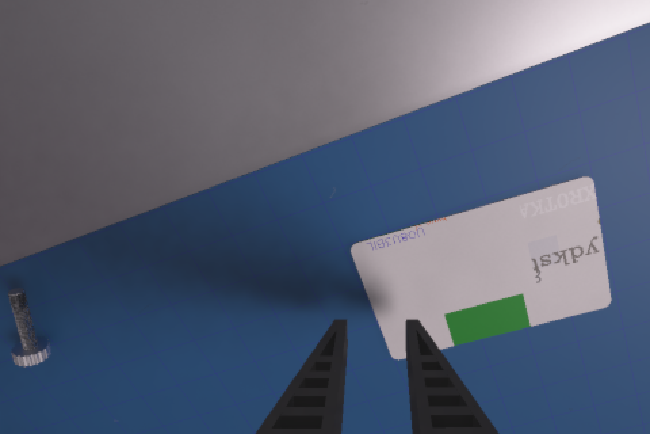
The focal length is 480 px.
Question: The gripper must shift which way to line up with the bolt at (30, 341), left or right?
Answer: left

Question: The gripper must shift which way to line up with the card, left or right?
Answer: right

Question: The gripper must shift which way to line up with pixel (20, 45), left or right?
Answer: left

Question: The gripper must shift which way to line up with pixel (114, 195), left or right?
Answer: left

